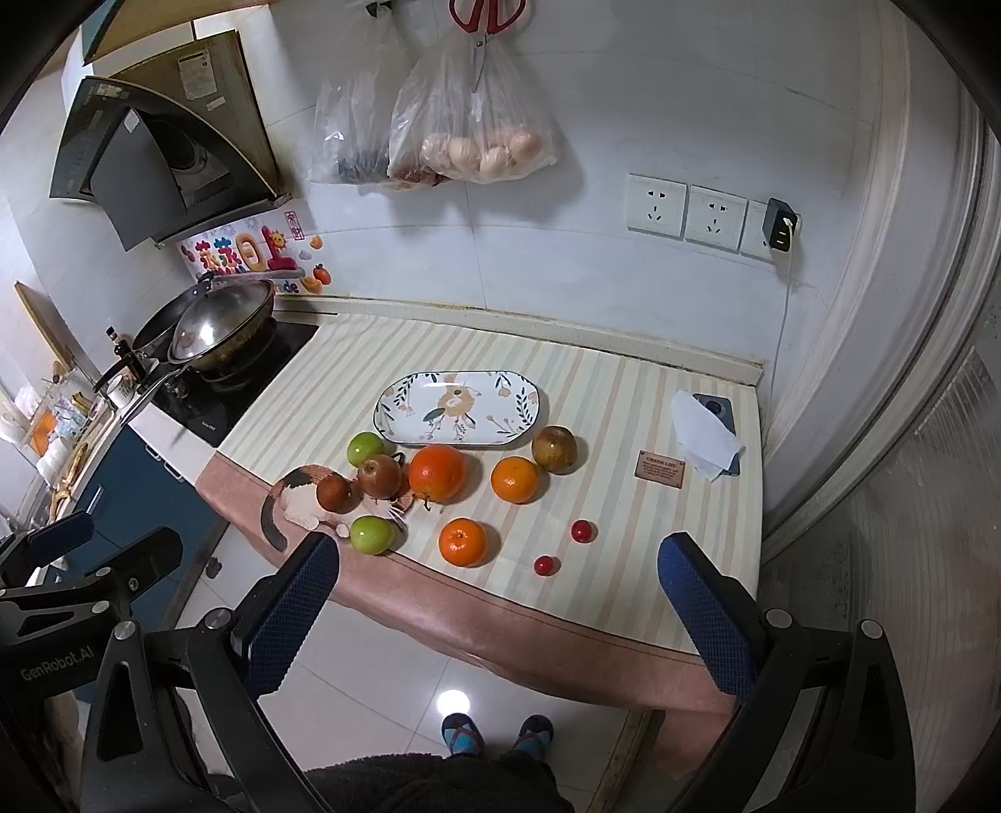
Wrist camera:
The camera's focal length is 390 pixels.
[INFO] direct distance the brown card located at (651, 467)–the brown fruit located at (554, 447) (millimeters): 154
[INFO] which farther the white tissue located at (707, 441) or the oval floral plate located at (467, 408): oval floral plate
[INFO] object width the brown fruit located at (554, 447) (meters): 0.062
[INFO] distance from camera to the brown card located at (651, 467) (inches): 21.0
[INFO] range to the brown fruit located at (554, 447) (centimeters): 51.5
